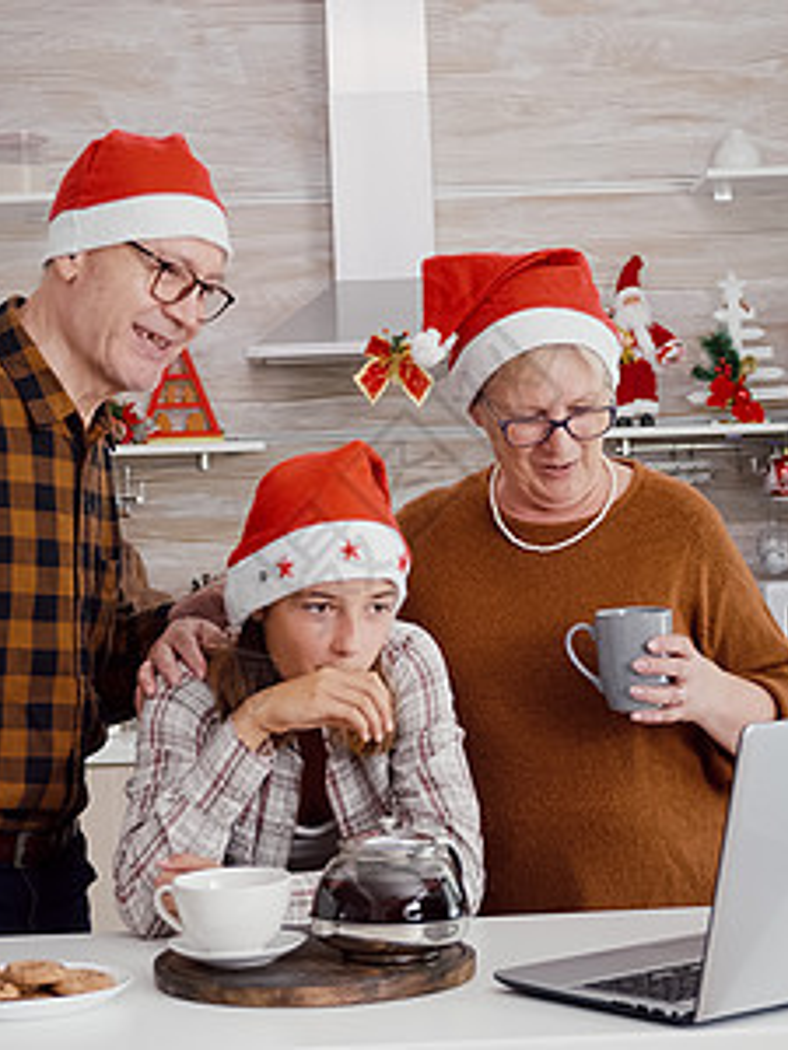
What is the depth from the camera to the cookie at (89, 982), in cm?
159.3
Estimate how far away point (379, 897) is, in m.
1.65
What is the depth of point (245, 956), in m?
1.65
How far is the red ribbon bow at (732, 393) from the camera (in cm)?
466.0
